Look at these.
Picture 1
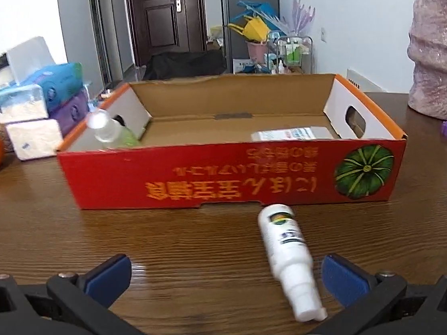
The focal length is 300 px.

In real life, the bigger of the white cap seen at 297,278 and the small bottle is the small bottle.
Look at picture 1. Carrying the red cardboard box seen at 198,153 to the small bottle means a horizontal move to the right in the frame.
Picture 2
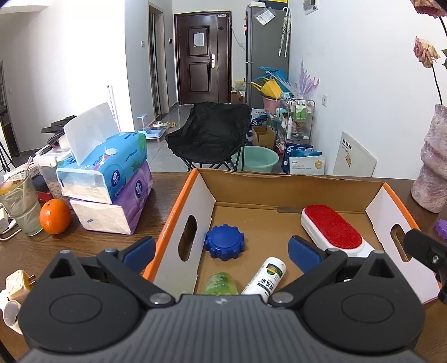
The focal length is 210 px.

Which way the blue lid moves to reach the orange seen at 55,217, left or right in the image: left.
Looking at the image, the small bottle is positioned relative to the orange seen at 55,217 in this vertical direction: down.
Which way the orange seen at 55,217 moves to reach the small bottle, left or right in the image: right.
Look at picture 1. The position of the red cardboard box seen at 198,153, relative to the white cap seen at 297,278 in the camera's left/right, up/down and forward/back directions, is 0.069 meters left, 0.087 meters up and 0.062 meters forward.
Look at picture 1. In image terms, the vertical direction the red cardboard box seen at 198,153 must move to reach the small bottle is down.
